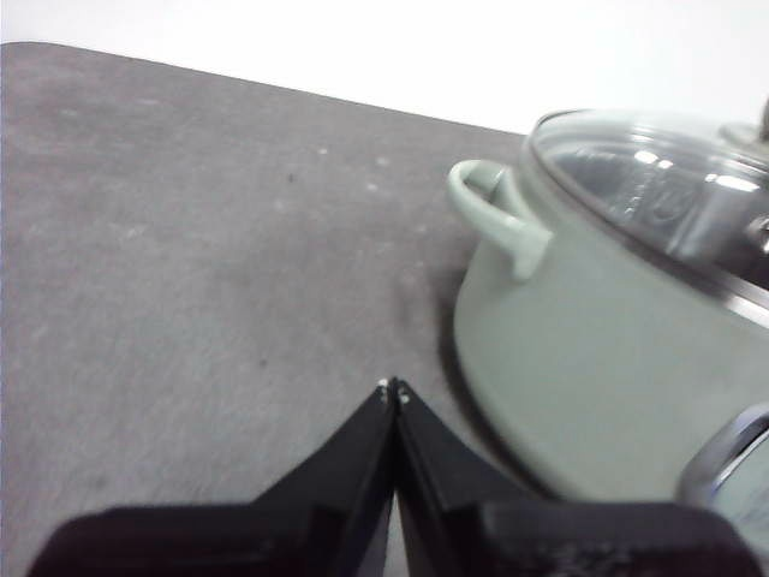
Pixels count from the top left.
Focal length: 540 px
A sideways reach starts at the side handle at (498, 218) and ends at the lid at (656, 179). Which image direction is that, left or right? right
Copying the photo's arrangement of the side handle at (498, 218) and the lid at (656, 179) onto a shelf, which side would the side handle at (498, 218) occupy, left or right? left
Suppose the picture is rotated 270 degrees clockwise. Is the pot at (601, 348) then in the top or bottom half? top
